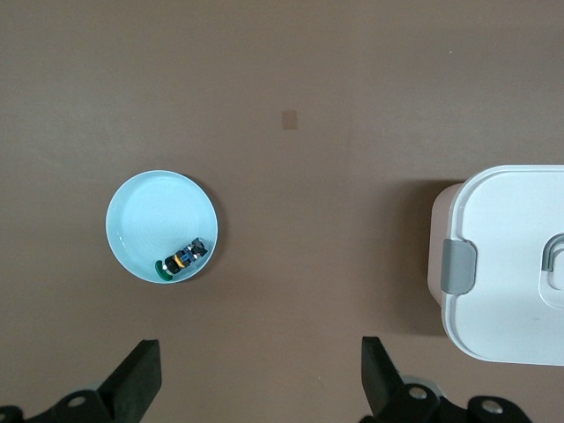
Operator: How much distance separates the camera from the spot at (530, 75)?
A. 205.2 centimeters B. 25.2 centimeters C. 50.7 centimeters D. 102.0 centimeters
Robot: C
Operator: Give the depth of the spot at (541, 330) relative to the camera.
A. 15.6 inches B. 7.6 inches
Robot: A
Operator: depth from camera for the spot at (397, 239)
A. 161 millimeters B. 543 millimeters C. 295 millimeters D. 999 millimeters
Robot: B
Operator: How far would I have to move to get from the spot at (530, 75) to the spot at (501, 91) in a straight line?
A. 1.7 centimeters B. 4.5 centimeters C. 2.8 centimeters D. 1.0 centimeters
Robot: B
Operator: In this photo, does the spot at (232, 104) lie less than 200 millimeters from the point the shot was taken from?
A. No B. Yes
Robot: A
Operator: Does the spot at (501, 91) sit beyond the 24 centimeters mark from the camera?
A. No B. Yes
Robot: B
